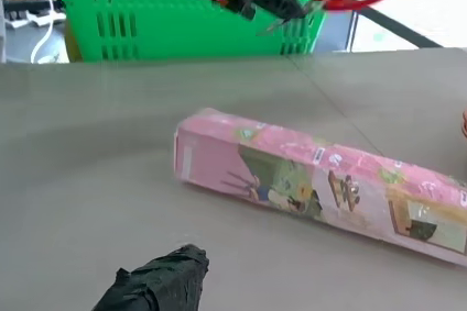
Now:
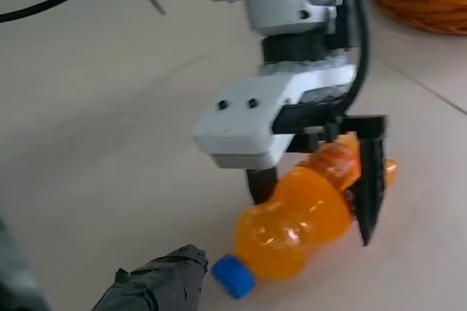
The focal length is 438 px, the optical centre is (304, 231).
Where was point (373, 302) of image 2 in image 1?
out of view
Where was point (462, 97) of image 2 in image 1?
out of view
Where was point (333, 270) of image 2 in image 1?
out of view
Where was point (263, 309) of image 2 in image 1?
out of view
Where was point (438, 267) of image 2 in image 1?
out of view
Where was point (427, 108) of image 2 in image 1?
out of view
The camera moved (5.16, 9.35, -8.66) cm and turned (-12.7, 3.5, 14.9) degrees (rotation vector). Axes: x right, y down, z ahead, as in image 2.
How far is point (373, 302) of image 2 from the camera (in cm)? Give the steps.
Match in image 1: out of view, so can't triangulate
Depth by eye: about 29.1 cm
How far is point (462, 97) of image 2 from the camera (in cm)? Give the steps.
Match in image 1: out of view, so can't triangulate
Depth by eye: about 42.1 cm
